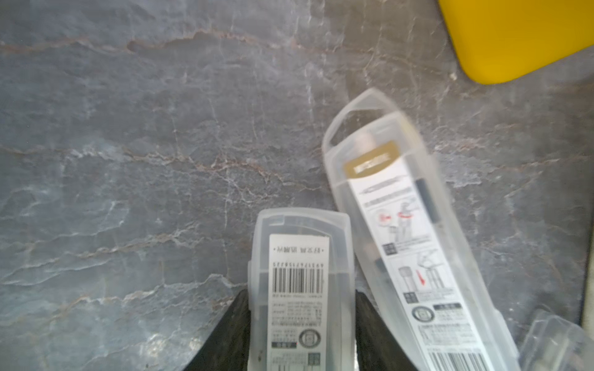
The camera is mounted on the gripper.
**Question:** I need the depth offset of the point at (530, 350) relative to the point at (171, 81), please. (Unit: m)
**Answer:** 0.027 metres

**Question:** How far into the scene is the point at (543, 77), counting from the camera, in m?
**Answer:** 0.137 metres

**Question:** Could you check which is nearer to the camera, the point at (538, 339) or the point at (121, 25)?
**Answer:** The point at (121, 25)

**Question:** Quick one: depth of the point at (150, 182), in m?
**Answer:** 0.095 metres

